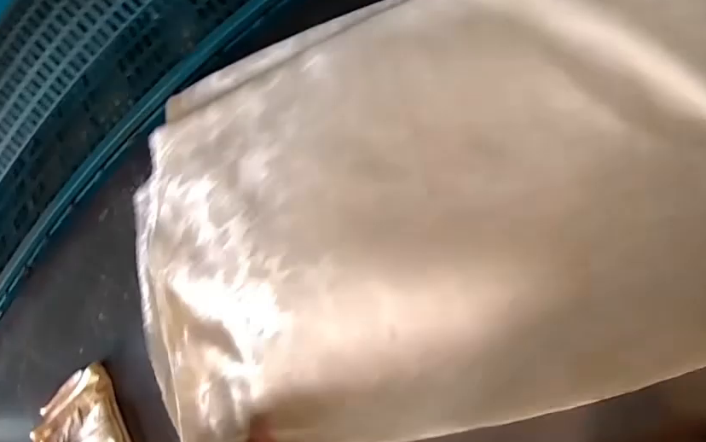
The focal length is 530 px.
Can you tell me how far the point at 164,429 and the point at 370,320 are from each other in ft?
1.252

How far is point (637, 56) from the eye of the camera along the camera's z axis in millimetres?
515

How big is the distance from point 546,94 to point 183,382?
0.596m

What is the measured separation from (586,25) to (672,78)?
0.122 m

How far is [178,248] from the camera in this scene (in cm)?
71.8

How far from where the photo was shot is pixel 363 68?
0.646m

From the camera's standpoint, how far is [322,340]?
574 millimetres

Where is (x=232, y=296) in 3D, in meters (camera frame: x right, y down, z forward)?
(-0.154, 0.091, 0.644)

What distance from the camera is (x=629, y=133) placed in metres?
0.512

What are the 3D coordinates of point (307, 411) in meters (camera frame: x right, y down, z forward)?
(-0.059, 0.213, 0.571)

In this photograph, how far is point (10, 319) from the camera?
0.961 meters

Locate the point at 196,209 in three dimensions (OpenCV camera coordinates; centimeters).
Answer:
(-22.0, -1.7, 71.2)

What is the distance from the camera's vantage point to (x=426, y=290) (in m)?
0.535

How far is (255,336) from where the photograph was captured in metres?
0.619

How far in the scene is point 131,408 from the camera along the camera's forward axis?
28.97 inches
